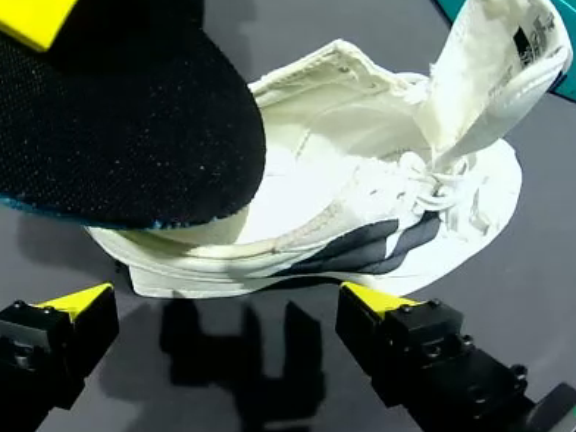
Pixel (312, 234) farther than pixel (115, 88) by? Round it. Answer in a sentence. Pixel (312, 234) is farther by 4 cm.
how far is it pixel (268, 252) to the insole near (46, 88)
Round it. Tell me briefly. Around 9 cm, point to point.
Say the depth of the insole near (46, 88). Round it. Answer in a sentence. It's about 4 cm away.
how about pixel (312, 412), is it farther than 40 cm from the camera
(yes/no) No.
Estimate how far from the lens pixel (434, 240) is. Round it. Tell me briefly. 16 cm from the camera.
Which would the camera see as farther away: pixel (268, 252) or pixel (181, 294)? Answer in a sentence. Pixel (181, 294) is further away.
Give the depth of pixel (294, 185) relative to the camera. Round it. Answer in a sentence. That's 17 cm.
Work out how far pixel (181, 294) is from pixel (312, 412). Round it. Answer in a sentence. The distance is about 11 cm.
